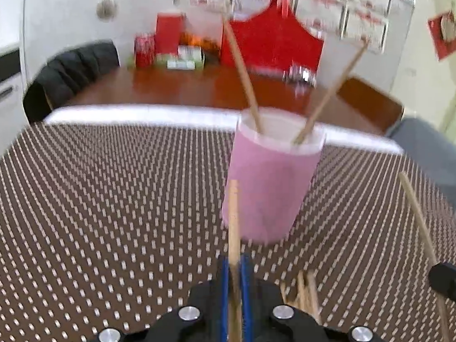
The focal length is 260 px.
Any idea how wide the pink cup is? 0.076 m
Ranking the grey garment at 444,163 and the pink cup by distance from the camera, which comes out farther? the grey garment
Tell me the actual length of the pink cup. 0.134 m
